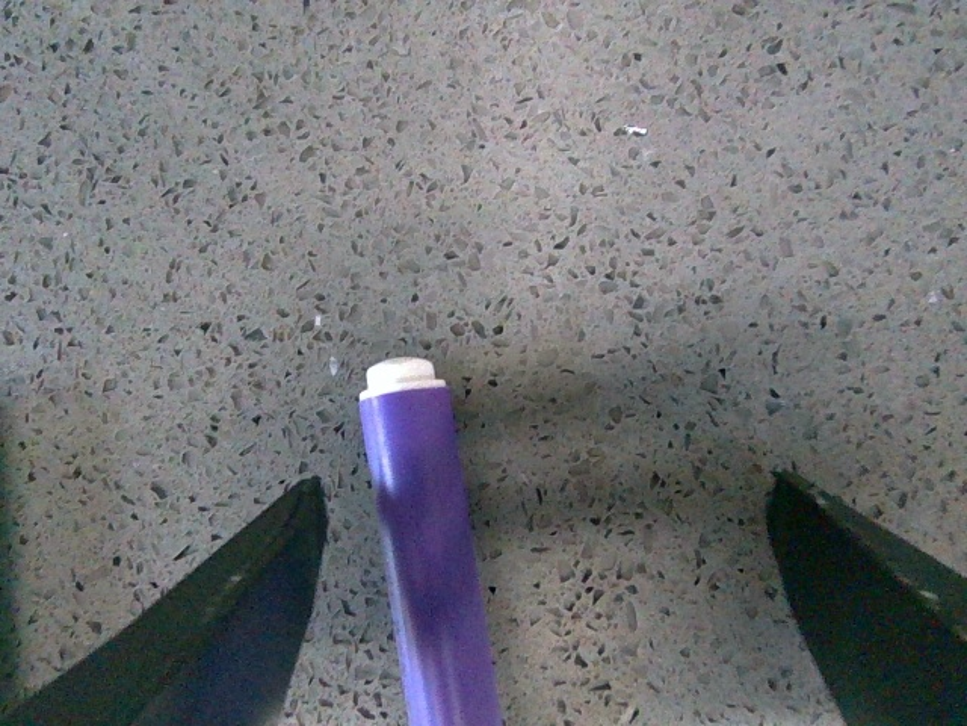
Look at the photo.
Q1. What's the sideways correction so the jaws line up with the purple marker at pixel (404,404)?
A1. left by 0.022 m

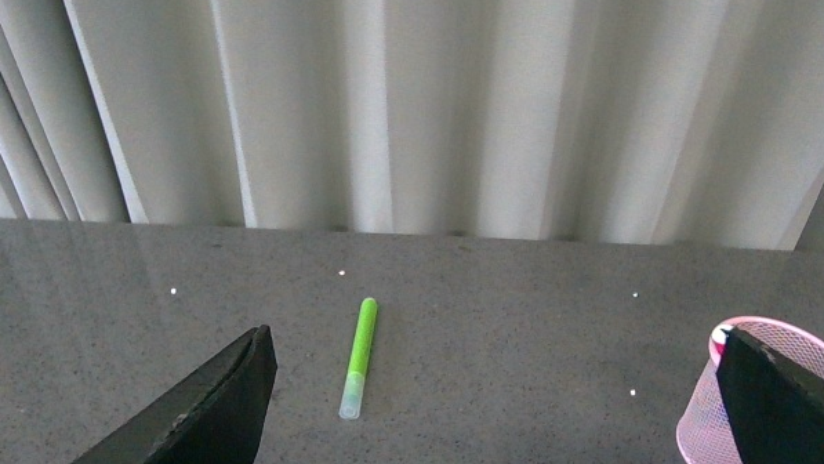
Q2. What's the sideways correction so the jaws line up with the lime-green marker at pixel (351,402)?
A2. left by 0.079 m

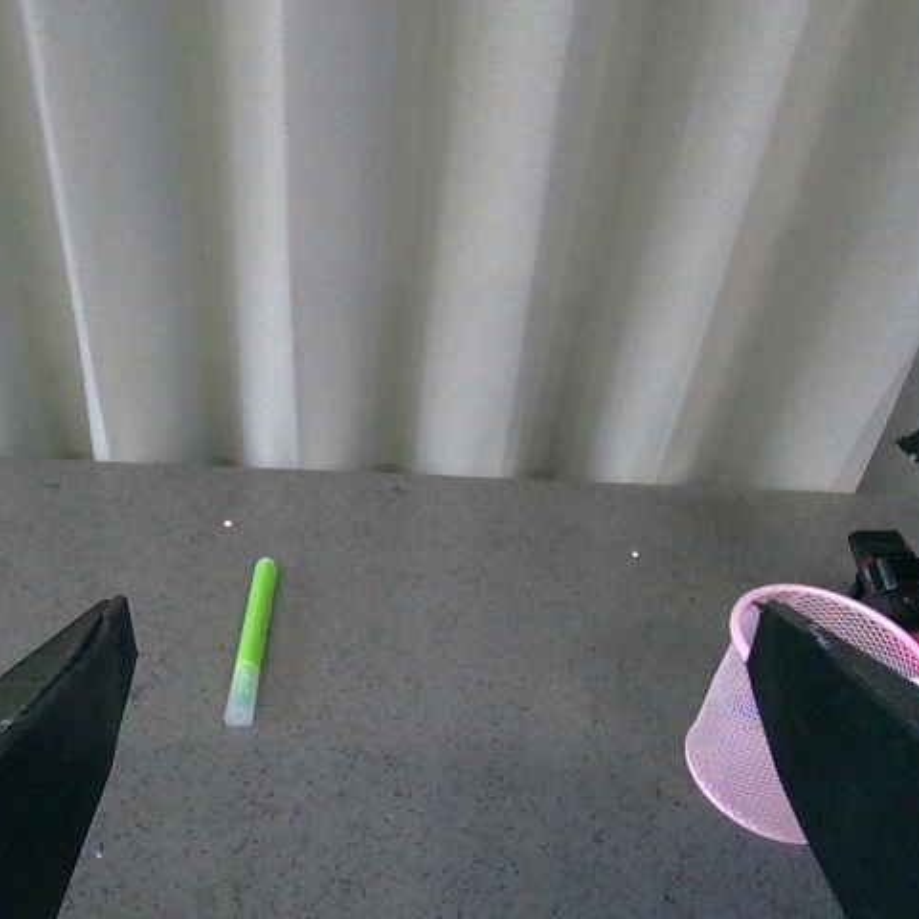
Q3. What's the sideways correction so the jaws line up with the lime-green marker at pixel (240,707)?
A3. left by 0.079 m

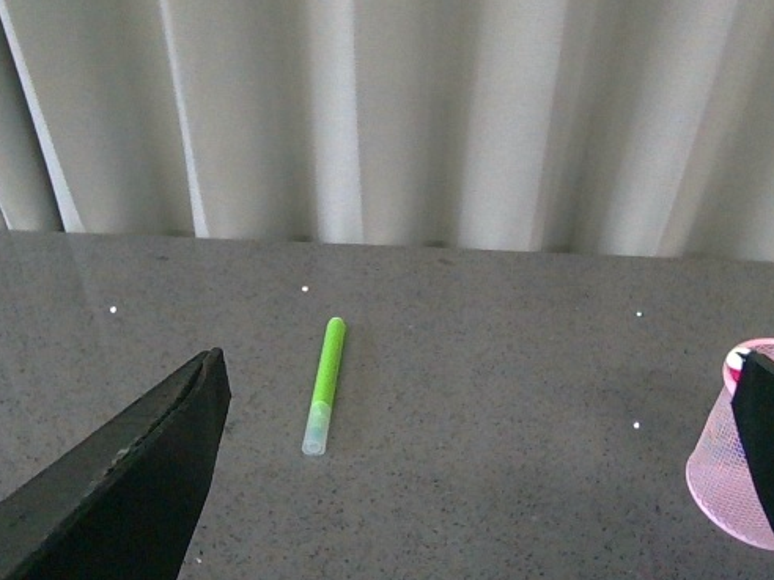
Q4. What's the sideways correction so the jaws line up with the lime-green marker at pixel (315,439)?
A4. left by 0.079 m

